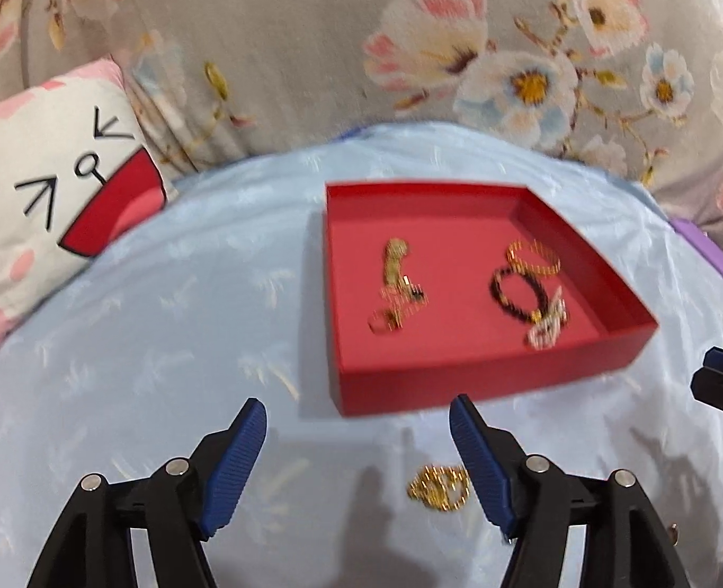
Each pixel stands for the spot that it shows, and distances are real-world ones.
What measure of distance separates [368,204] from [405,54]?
0.25m

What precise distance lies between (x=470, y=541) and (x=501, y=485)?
9.7 centimetres

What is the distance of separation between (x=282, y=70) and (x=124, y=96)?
26.7cm

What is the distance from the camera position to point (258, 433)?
0.329 ft

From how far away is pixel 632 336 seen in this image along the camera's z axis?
0.546 ft

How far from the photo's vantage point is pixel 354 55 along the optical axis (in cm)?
36.9

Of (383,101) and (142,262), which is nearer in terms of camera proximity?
(142,262)

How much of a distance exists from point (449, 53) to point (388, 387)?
0.45 meters

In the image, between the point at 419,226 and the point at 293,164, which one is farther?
the point at 293,164

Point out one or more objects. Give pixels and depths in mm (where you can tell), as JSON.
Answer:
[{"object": "floral blanket", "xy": [408, 49], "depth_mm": 358}, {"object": "gold watch", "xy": [395, 258], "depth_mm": 296}, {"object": "black bead bracelet", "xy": [517, 292]}, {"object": "pearl bracelet", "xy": [546, 327]}, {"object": "cat-face cushion", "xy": [42, 192]}, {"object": "red tray", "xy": [488, 387], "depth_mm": 176}]

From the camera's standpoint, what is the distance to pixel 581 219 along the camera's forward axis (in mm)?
376

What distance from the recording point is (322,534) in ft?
0.42

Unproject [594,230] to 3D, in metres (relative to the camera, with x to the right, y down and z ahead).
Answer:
(0.323, -0.094, 0.363)

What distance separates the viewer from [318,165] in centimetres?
43.7

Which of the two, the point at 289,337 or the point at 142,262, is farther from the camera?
the point at 142,262

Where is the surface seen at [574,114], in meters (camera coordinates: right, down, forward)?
(0.366, -0.314, 0.408)

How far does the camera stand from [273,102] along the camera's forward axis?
0.41 m

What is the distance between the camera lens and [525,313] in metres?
0.24
